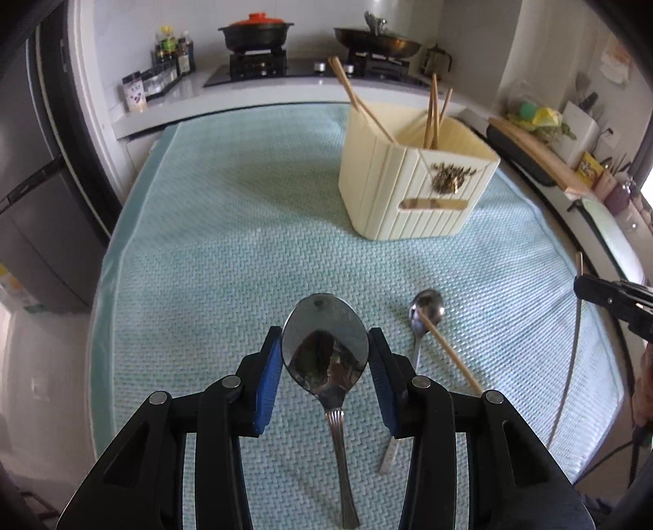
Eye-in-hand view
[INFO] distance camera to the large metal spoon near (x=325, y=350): 0.104 meters
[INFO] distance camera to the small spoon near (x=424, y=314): 0.228 meters
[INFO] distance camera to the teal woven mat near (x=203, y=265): 0.251 meters
